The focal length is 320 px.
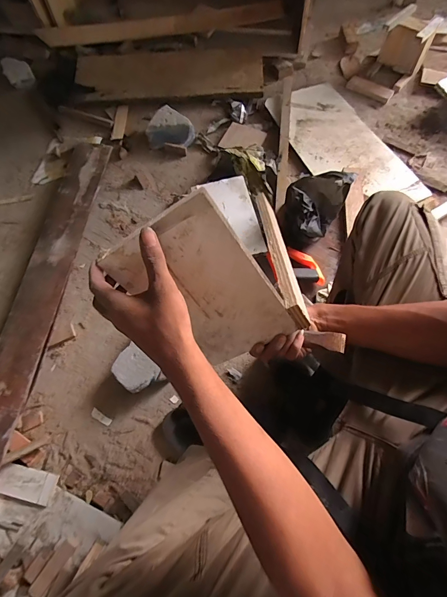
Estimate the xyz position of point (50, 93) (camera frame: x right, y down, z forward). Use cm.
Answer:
(-61.7, -72.9, 114.0)

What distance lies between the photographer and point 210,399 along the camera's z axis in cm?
29.1

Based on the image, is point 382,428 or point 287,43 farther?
point 287,43

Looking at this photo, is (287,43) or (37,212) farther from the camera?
(287,43)

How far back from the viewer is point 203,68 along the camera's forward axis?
3.750 ft

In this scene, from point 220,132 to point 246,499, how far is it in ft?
3.50

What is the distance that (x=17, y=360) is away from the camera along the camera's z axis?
75.3cm

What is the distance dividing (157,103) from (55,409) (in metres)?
1.00

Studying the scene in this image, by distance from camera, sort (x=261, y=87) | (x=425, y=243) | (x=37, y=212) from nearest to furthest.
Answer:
(x=425, y=243), (x=37, y=212), (x=261, y=87)

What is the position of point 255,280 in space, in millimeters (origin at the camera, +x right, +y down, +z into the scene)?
(39, -22, 393)

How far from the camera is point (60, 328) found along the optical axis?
0.81 metres

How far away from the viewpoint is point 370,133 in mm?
1013

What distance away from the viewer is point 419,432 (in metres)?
0.35

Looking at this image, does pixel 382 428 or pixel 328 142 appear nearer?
pixel 382 428

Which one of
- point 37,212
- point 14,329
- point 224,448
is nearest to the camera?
point 224,448

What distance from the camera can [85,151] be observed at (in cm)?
101.4

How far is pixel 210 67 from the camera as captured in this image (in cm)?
114.0

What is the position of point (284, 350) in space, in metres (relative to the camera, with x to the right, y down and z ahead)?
(0.089, 0.076, 0.468)

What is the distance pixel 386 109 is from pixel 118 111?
0.90m

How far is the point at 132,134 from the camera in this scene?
1.05 meters

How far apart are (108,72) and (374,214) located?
3.580ft

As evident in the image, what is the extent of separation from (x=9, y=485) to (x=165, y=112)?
3.501ft

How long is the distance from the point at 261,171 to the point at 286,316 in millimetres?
627
